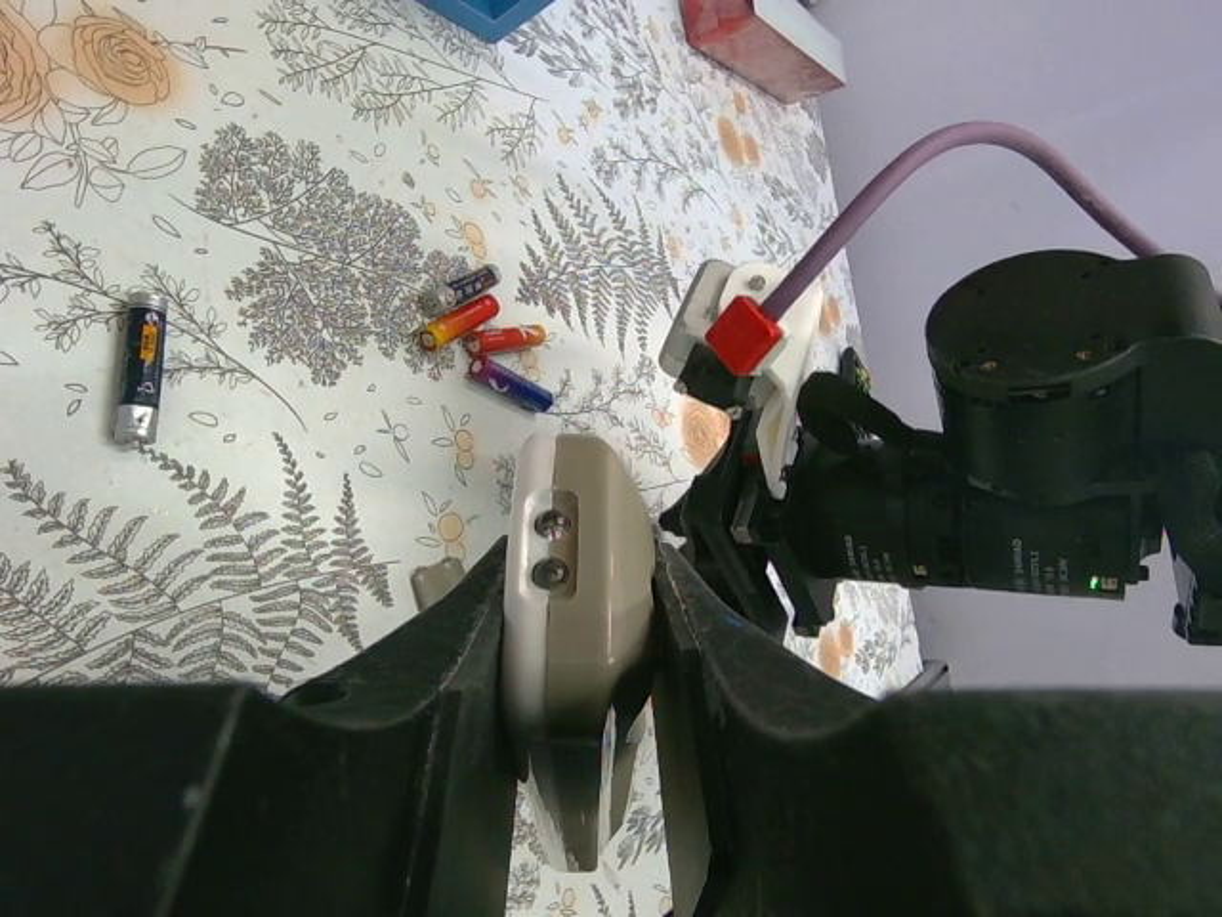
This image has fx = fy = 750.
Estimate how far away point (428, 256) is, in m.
0.307
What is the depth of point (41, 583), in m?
0.184
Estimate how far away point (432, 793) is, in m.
0.061
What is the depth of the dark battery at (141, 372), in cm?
21.2
